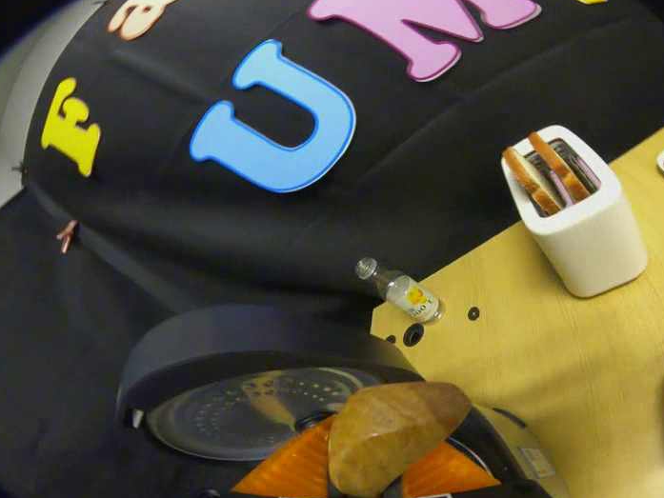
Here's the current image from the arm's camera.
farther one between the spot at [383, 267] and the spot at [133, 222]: the spot at [133, 222]
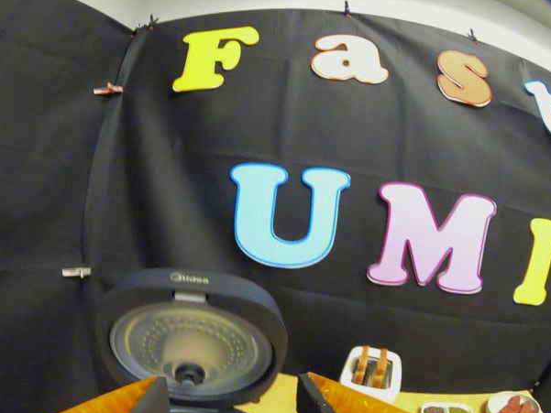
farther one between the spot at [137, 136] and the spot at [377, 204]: the spot at [137, 136]
